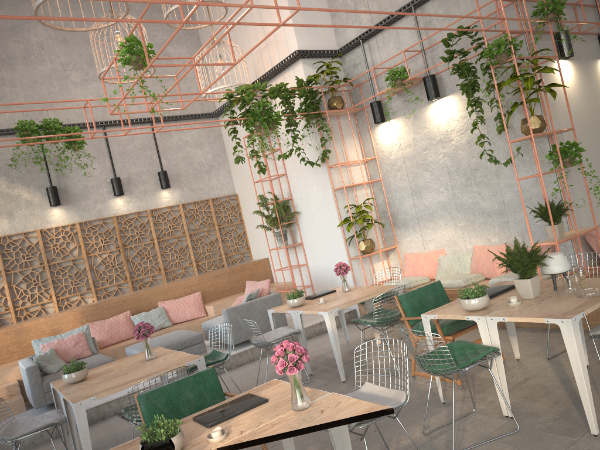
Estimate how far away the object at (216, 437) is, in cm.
290.4
